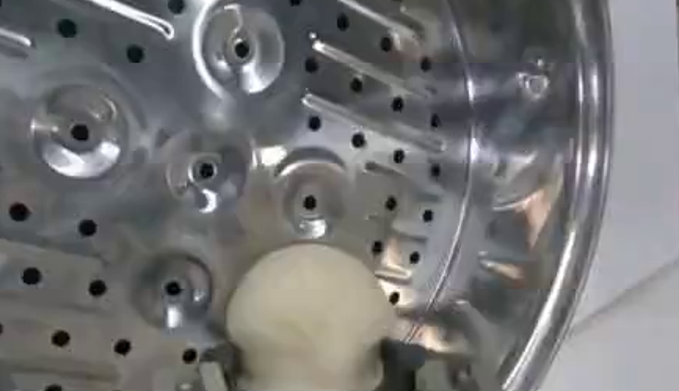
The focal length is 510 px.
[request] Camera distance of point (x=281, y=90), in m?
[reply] Looks like 0.221m.
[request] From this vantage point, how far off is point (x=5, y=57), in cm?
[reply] 17.0cm.
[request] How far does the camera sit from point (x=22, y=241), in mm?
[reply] Point (x=22, y=241) sits about 181mm away.
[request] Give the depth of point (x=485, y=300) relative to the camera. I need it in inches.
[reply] 9.7in.
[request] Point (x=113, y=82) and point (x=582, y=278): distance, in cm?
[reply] Just about 20.3cm.
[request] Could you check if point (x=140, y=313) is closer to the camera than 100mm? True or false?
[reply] false
